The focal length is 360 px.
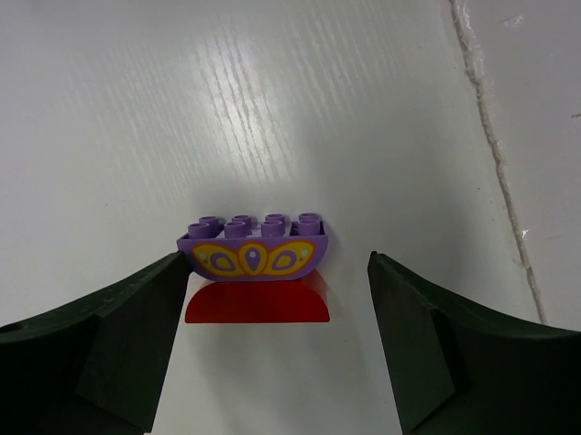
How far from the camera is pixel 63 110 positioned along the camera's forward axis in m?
0.172

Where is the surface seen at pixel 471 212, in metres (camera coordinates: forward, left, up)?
(0.171, -0.087, 0.002)

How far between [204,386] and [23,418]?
0.471 ft

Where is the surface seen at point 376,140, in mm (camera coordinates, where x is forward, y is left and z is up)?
(167, -40, 36)

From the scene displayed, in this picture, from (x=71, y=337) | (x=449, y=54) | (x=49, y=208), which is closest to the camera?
(x=71, y=337)

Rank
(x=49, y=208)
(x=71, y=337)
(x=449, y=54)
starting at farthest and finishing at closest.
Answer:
(x=49, y=208) > (x=449, y=54) > (x=71, y=337)

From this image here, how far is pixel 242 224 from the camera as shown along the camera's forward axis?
15.6cm

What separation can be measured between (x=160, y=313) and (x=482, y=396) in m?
0.098

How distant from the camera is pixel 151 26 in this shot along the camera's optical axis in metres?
0.163

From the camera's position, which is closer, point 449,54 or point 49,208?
point 449,54

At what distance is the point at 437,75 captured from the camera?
0.161 metres

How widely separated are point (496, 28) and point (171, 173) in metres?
0.160

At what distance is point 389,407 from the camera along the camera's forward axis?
0.630 feet

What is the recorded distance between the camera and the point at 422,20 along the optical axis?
15.7 centimetres

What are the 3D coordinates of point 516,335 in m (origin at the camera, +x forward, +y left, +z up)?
(0.062, -0.039, -0.021)

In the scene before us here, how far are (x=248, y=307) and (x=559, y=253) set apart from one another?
0.149 metres

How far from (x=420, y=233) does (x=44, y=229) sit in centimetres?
19.0

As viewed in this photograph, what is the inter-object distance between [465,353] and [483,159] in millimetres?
124

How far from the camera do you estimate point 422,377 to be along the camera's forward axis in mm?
93

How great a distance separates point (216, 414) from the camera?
0.198m

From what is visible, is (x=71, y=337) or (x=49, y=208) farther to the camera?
(x=49, y=208)

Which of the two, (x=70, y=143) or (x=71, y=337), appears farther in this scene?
(x=70, y=143)

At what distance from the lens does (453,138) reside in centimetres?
16.5
